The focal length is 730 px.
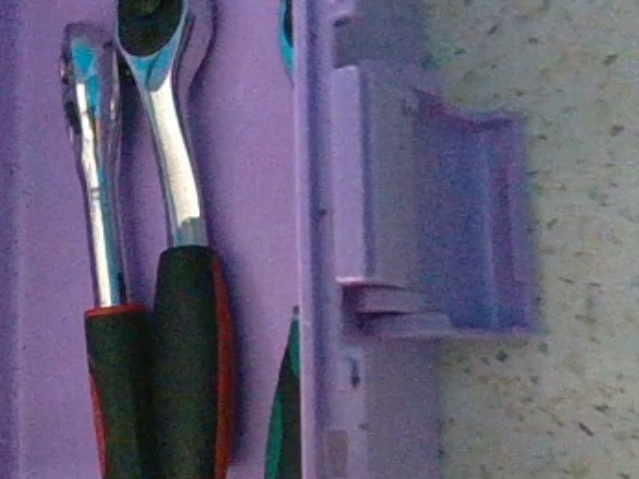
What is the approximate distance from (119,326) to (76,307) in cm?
3.5

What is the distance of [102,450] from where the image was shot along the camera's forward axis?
0.616 ft

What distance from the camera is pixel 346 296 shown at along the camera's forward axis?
0.353 feet

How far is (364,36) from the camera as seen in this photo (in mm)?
118

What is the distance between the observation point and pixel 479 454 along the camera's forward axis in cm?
16.4

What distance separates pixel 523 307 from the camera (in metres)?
0.155

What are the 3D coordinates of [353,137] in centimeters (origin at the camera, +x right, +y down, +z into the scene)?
(0.5, -1.4, 10.6)

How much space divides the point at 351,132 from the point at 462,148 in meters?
0.059

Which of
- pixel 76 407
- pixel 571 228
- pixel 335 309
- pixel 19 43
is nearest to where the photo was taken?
pixel 335 309

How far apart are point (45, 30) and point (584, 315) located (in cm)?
19.0

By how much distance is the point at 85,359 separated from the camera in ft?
0.706

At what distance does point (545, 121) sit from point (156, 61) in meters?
0.100

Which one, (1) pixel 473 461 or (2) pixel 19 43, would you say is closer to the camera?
(1) pixel 473 461

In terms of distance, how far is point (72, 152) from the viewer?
22.8cm

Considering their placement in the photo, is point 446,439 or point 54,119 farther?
point 54,119

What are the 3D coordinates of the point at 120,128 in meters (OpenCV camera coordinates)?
(-0.057, -0.032, 0.205)

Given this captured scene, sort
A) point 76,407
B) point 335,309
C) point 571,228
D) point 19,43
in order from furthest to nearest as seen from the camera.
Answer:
point 19,43
point 76,407
point 571,228
point 335,309

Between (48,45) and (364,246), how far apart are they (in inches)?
7.04

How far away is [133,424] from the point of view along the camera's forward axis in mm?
185

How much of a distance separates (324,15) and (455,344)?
0.285 feet

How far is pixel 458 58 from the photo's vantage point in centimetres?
17.8

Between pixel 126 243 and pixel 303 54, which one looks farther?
pixel 126 243

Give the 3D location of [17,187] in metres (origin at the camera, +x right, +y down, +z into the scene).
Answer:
(-0.102, -0.018, 0.236)
